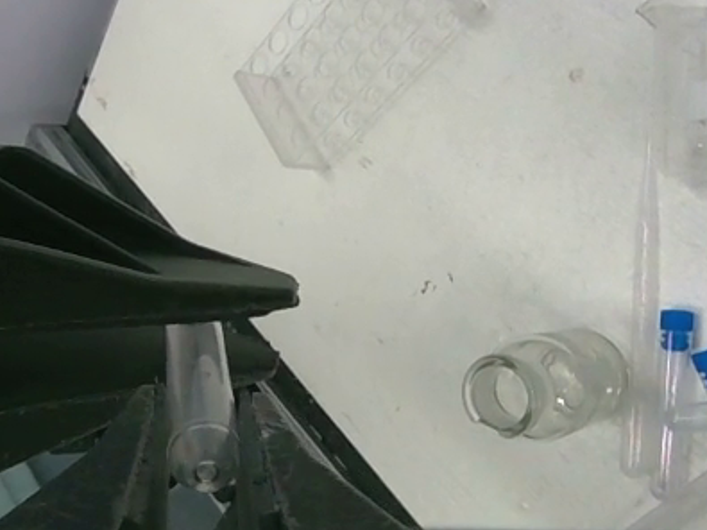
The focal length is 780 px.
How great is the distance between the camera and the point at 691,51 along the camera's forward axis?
1.168ft

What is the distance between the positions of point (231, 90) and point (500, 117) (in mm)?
204

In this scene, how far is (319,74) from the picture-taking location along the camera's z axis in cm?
48.7

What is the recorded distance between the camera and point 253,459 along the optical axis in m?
0.10

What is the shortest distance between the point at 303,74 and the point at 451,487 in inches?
10.36

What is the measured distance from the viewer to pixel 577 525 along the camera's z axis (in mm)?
394

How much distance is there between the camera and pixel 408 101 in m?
0.45

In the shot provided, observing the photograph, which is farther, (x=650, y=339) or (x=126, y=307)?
(x=650, y=339)

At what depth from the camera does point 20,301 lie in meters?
0.13

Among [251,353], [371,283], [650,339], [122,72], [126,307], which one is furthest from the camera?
[122,72]

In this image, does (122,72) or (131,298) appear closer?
(131,298)

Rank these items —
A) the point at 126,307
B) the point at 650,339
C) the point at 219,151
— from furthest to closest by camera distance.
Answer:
1. the point at 219,151
2. the point at 650,339
3. the point at 126,307

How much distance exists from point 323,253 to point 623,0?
0.689 feet

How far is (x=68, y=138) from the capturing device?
0.68 m

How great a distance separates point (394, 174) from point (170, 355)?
1.021 ft

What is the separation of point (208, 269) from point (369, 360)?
301mm

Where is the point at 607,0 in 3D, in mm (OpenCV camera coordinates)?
(113, -120, 384)

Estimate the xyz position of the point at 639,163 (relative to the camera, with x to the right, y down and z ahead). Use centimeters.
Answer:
(12.5, -4.5, 37.6)

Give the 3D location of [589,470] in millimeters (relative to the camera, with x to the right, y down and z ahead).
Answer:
(111, 99, 391)

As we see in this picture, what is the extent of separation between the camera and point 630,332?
0.38 meters

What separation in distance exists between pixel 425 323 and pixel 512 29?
158 mm

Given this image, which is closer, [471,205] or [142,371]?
[142,371]

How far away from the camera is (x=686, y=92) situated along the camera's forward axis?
0.36m
